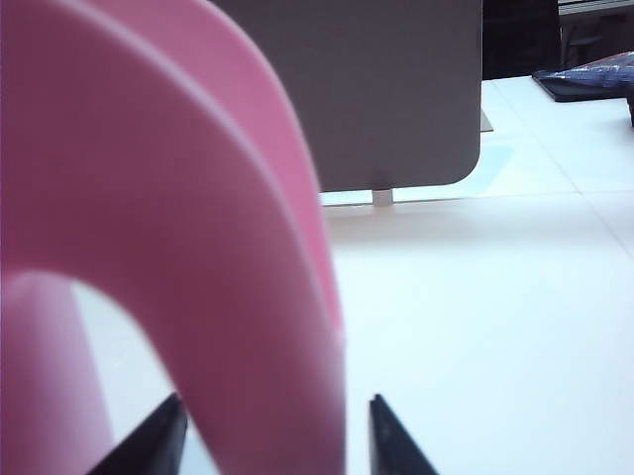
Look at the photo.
Prompt: Tell me the distance from the viewpoint to the spot at pixel (422, 313).
a) 324 millimetres b) 164 millimetres
Response: a

Prompt: Find which of the spot at pixel (365, 113) and the spot at pixel (553, 160) lies farther from the camera.
a) the spot at pixel (365, 113) b) the spot at pixel (553, 160)
Response: b

Prompt: Give the range difference of the spot at pixel (398, 31) relative to the spot at pixel (542, 377).
a) 152 millimetres b) 42 millimetres c) 80 millimetres d) 288 millimetres
Response: a

Prompt: Camera distance of the spot at pixel (560, 402)?
a) 146 millimetres b) 394 millimetres c) 240 millimetres d) 89 millimetres
Response: c

Prompt: From the camera's point of view, is the spot at pixel (526, 61) more than 3000 millimetres away?
a) No b) Yes
Response: a

